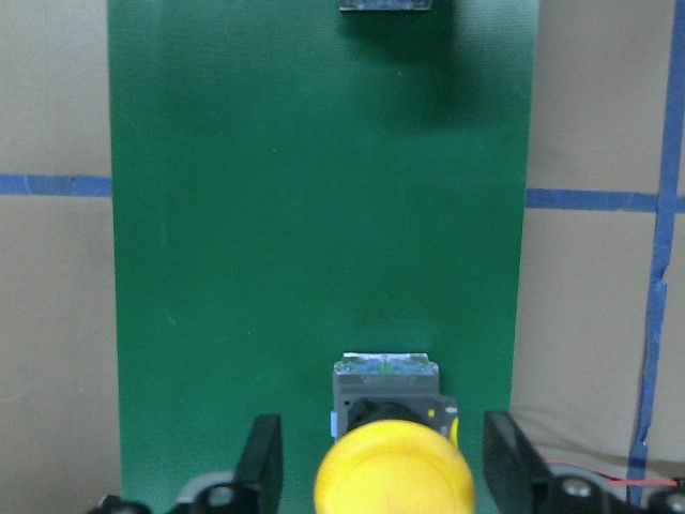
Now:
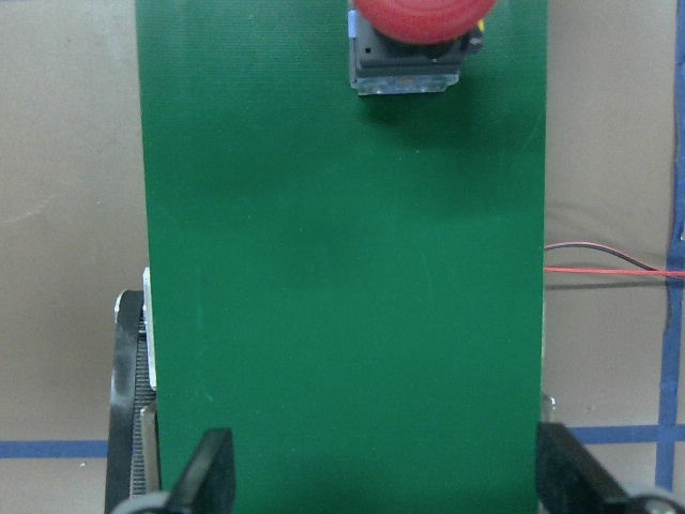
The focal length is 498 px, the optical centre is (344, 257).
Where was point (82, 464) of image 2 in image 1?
out of view
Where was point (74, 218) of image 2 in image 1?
[57, 401]
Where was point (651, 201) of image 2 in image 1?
[618, 406]
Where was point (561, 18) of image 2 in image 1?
[541, 231]
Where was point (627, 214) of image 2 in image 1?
[595, 417]
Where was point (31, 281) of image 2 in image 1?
[14, 456]
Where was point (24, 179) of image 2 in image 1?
[8, 362]
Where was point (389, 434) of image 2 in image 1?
out of view
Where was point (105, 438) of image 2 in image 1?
out of view
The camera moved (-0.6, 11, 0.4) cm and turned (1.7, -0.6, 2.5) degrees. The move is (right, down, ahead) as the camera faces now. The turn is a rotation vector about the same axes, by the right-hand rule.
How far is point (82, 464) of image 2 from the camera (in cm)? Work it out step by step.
Same point in image 1: out of view, so can't triangulate
Depth ≈ 26.9 cm
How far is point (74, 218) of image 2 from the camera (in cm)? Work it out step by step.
Same point in image 1: (57, 401)
Lens distortion: small
Corrected for the turn = (57, 401) rotated by (-1.7, 0.6, -2.5) degrees = (68, 429)
Shift in y = 429 - 218 = 211 px
Pixels from centre = 429 - 257 = 172 px
Depth = (focal length * move down - pixels from centre * move ahead) / shift = (498 * 11 - 172 * 0.4) / 211 = (5478 - 68.8) / 211 = 5409.2 / 211 = 25.6 cm
